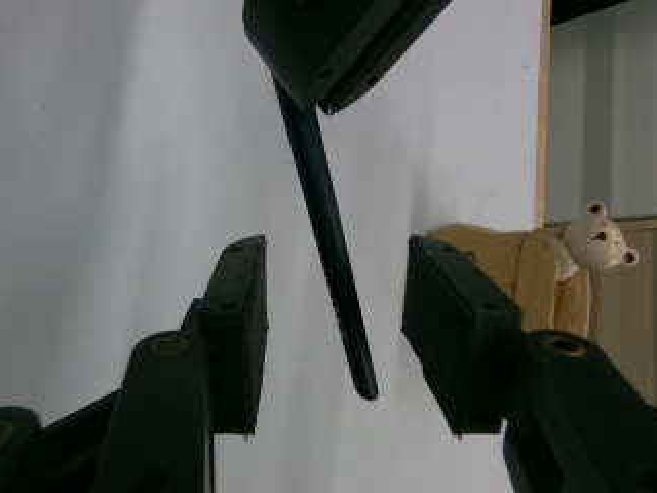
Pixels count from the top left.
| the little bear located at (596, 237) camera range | 21.8 cm |
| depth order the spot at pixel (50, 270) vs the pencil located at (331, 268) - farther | the spot at pixel (50, 270) |
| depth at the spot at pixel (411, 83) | 28.5 cm |
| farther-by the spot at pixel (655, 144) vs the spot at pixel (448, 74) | 98.5 cm |
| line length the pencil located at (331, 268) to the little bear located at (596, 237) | 17.3 cm |
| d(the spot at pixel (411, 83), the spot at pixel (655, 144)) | 135.3 cm |
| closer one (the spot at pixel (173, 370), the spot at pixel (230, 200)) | the spot at pixel (173, 370) |
